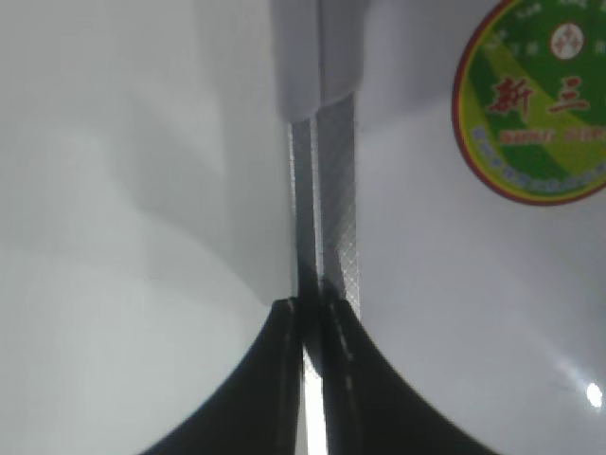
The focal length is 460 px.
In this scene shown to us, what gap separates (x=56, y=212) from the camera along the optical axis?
114 millimetres

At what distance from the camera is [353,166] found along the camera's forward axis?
11.1cm

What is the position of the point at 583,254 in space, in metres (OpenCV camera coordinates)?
(0.074, 0.011, 0.125)

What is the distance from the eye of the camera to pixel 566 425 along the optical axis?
14.2 centimetres

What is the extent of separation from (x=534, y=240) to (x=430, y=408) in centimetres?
6.7

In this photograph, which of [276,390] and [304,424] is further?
[304,424]

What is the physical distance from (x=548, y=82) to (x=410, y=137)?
0.03 meters

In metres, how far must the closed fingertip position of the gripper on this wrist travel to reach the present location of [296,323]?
0.02

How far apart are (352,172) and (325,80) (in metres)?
0.02

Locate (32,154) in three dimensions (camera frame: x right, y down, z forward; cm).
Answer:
(-6.3, -1.3, 11.0)

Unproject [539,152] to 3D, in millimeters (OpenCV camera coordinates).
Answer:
(56, -14, 112)

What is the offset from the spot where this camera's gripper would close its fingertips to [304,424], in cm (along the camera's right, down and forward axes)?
(-0.2, 2.6, 1.5)

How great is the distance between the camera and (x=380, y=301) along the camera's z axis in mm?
122

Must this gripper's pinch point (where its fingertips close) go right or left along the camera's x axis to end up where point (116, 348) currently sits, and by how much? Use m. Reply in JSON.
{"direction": "left", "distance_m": 0.052}

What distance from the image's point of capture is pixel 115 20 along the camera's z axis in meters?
0.10

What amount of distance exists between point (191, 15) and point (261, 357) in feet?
0.25

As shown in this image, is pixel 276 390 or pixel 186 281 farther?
pixel 186 281

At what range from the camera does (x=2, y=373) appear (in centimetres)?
12.3

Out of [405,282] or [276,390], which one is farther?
[405,282]

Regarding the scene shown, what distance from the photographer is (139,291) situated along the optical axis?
121mm

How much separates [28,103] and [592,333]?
0.518ft

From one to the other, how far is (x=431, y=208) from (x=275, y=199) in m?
0.04

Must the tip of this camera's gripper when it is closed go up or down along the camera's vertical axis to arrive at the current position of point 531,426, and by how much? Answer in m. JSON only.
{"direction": "down", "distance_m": 0.028}

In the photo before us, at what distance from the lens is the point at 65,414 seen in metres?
0.13

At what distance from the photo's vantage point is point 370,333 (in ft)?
0.41
